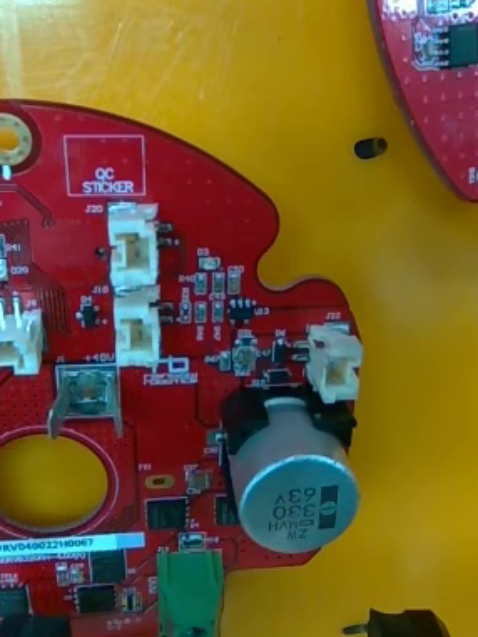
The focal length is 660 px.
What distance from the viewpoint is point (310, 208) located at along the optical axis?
3.89 inches

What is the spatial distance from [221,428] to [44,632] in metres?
0.039

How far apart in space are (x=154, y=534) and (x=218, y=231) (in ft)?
0.165

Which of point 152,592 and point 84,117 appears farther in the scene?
point 152,592

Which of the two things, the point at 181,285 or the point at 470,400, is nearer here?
the point at 181,285

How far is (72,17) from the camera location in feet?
0.286

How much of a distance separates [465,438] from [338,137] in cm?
5.6

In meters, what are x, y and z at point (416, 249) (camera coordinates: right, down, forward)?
(0.028, -0.011, 0.103)

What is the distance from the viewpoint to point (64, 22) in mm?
87

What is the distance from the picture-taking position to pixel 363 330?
10.5 cm

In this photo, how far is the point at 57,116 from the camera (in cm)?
7.6

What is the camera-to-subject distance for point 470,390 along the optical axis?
11.1 cm

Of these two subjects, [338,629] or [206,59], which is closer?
[206,59]

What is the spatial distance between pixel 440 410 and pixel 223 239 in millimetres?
51

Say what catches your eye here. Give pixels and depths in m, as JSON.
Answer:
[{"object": "round red circuit board", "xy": [91, 373], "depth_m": 0.090}]

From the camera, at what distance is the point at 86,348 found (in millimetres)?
89

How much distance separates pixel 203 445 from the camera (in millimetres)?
98

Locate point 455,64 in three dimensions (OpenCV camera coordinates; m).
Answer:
(0.026, -0.031, 0.081)
